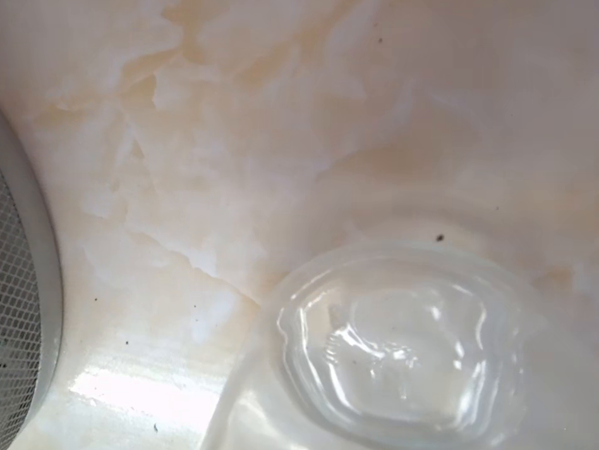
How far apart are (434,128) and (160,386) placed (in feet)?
0.404

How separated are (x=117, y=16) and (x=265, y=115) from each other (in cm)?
5.6

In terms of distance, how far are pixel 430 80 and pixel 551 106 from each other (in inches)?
1.12

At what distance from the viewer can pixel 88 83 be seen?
133 mm

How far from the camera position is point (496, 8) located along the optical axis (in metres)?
0.126

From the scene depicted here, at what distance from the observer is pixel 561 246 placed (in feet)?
0.454

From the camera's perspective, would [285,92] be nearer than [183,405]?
Yes

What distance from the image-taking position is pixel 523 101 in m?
0.131

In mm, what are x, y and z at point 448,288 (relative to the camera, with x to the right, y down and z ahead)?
(39, 17, 138)

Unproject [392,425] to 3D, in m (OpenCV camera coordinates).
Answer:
(0.028, 0.061, 0.151)

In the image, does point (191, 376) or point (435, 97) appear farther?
point (191, 376)

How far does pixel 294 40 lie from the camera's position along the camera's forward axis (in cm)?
12.9

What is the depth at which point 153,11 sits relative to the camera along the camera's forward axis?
0.128m

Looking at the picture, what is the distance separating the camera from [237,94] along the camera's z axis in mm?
132

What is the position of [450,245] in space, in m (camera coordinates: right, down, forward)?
(0.040, 0.006, 0.139)

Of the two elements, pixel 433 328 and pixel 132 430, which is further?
pixel 132 430

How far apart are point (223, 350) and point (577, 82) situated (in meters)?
0.120

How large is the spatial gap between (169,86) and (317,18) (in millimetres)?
47

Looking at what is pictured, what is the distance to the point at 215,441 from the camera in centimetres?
15.9

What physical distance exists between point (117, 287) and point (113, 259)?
0.011 metres

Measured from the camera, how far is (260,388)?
152 millimetres
